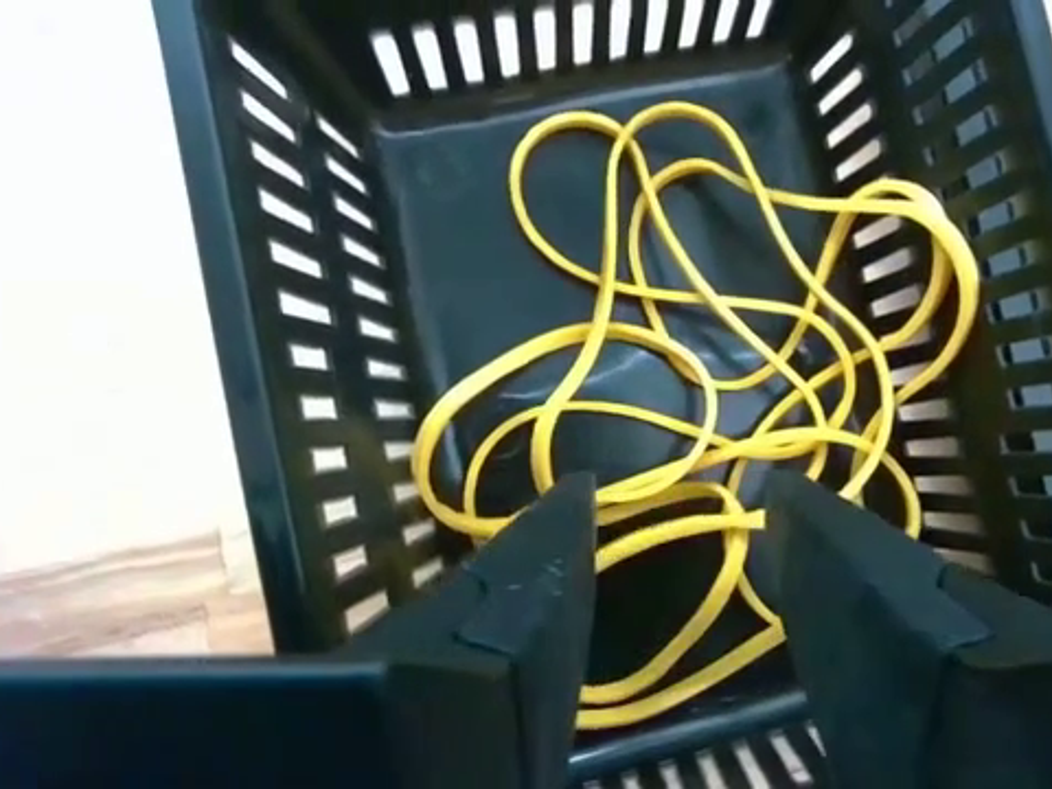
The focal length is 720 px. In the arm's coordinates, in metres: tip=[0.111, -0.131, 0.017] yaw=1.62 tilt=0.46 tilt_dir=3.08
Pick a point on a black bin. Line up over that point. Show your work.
Black bin: at (689, 95)
Spot straight below the gripper: (678, 502)
Offset right in the image: about 0.003 m
Offset up in the image: about 0.081 m
Image right, in the arm's axes = (cos(yaw), sin(yaw)) = (cos(1.62), sin(1.62)) = (-0.049, 0.999)
Image up, in the arm's axes = (-sin(yaw), cos(yaw)) = (-0.999, -0.049)
Move = offset right * image right + offset up * image up = 0.003 * (-0.049, 0.999) + 0.081 * (-0.999, -0.049) = (-0.081, -0.001) m
Target = tip + move = (0.111, -0.131) + (-0.081, -0.001) = (0.030, -0.132) m
Length of the move = sqrt((-0.081)^2 + (-0.001)^2) = 0.081 m
Lined up before the move (within 0.02 m)? 0.081 >= 0.02, so no
